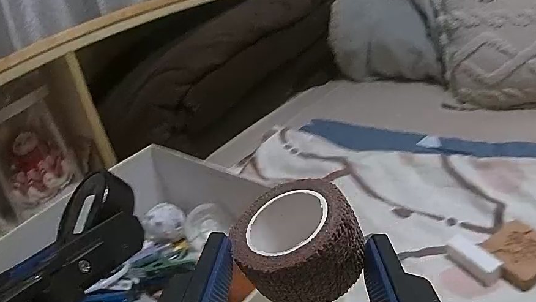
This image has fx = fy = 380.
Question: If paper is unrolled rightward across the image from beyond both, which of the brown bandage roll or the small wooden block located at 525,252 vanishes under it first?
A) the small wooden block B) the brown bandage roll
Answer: B

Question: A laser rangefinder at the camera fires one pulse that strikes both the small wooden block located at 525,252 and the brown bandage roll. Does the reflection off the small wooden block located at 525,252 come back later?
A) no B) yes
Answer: B

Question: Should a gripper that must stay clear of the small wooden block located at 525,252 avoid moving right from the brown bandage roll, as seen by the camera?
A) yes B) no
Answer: A

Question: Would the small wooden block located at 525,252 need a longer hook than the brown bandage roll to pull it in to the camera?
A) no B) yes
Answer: B

